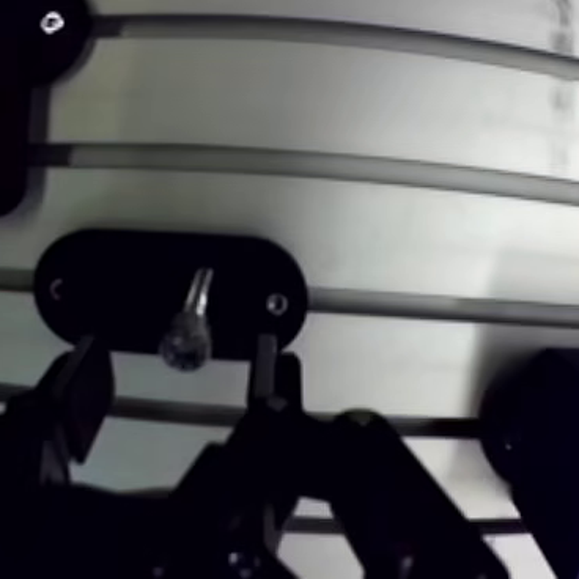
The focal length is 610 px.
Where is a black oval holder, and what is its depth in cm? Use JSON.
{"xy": [112, 277], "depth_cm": 21.4}
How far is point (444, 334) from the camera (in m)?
0.23
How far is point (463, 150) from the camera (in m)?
0.21
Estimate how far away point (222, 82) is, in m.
0.21
